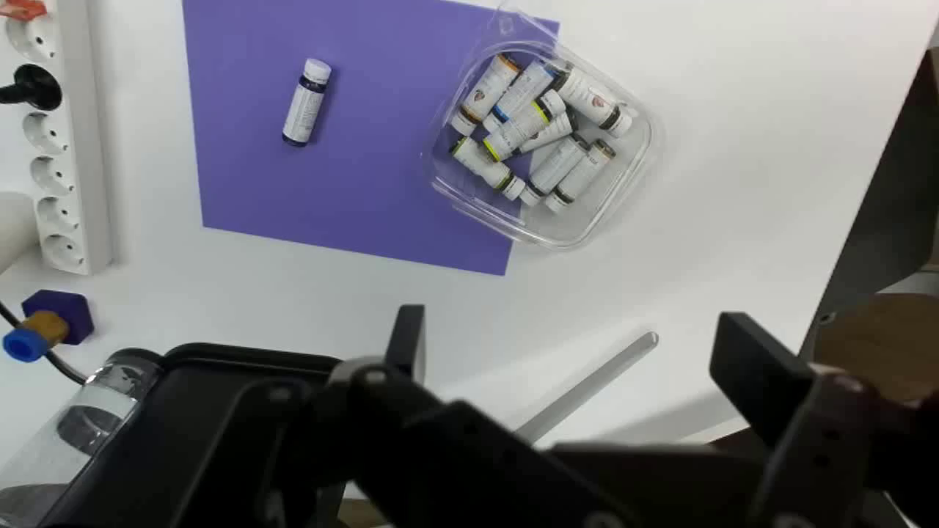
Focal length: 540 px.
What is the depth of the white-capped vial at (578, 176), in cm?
50.2
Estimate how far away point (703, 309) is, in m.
0.617
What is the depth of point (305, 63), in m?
0.490
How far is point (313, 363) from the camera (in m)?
0.663
